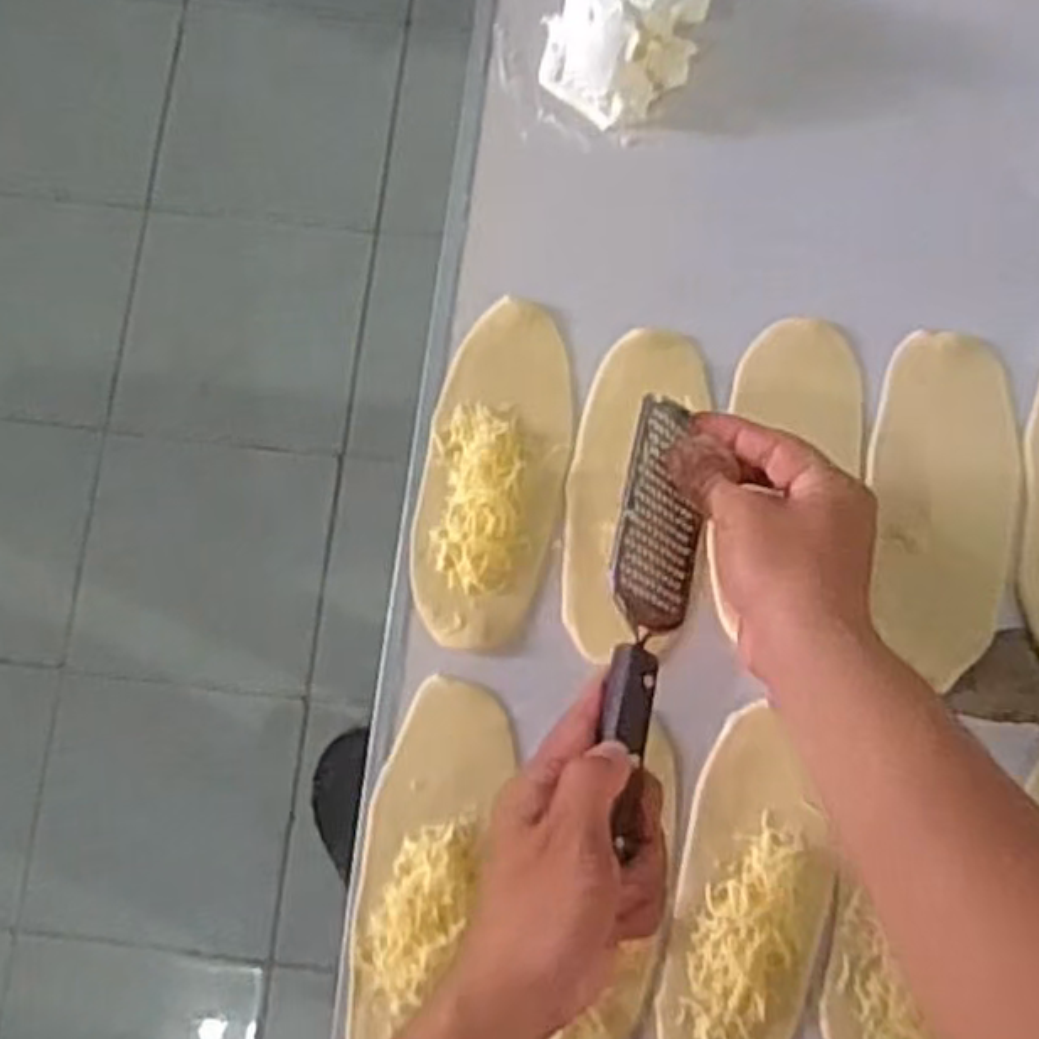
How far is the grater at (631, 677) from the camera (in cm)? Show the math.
Edge pixels: (687, 408), (614, 842)
Physical span ≈ 20.1 cm
Span in the image = sqrt((687 - 614)^2 + (842 - 408)^2) = 440 px
Focal length ≈ 1140 px
Distance from the camera = focal length * physical span / span in the image = 1140 * 20.1 / 440 = 52.1 cm
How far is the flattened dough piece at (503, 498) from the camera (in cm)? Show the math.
Edge pixels: (528, 302), (461, 653)
Physical span ≈ 18.8 cm
Span in the image = sqrt((528 - 461)^2 + (653 - 302)^2) = 357 px
Distance from the camera = focal length * physical span / span in the image = 1140 * 18.8 / 357 = 60.0 cm
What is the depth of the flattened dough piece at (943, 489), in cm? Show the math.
Edge pixels: (943, 333), (943, 693)
Physical span ≈ 18.6 cm
Span in the image = 693 - 333 = 360 px
Distance from the camera = focal length * physical span / span in the image = 1140 * 18.6 / 360 = 58.9 cm
